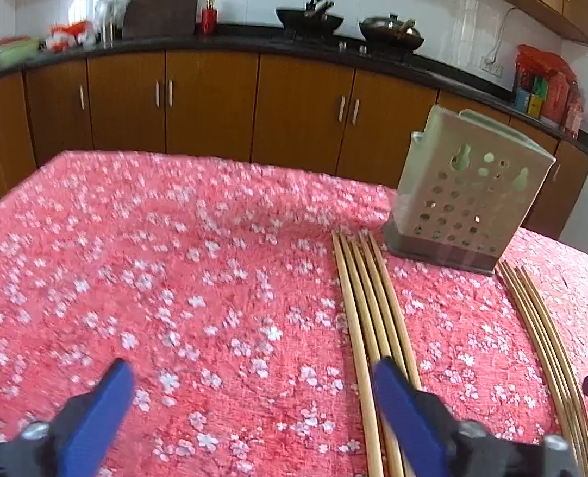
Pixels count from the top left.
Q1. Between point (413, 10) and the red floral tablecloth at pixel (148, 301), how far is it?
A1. 2.028 meters

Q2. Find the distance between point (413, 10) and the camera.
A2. 1.487 meters

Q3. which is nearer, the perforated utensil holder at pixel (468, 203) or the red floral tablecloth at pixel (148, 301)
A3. The red floral tablecloth

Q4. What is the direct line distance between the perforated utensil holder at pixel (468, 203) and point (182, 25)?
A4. 1.798 meters

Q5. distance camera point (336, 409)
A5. 0.170 meters

